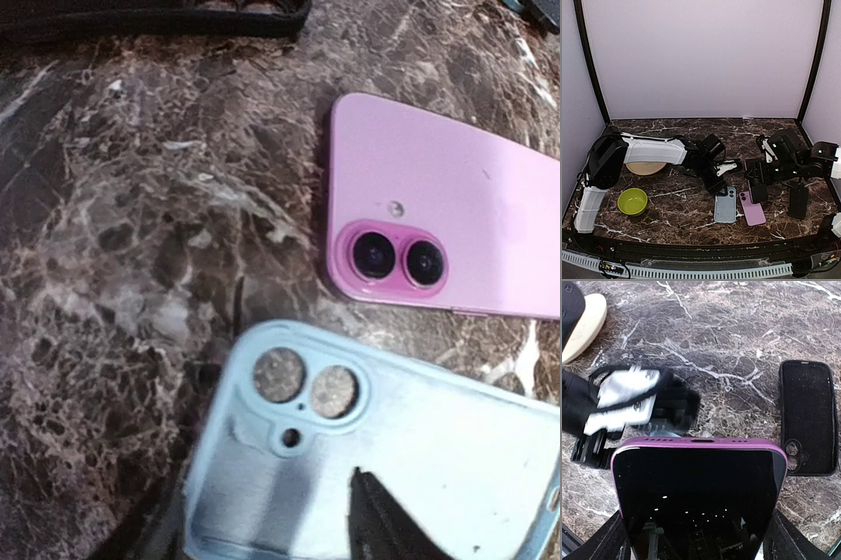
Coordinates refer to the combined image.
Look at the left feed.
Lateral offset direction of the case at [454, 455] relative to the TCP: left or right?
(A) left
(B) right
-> (B)
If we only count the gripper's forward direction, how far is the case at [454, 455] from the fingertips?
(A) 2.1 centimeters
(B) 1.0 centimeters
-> (A)
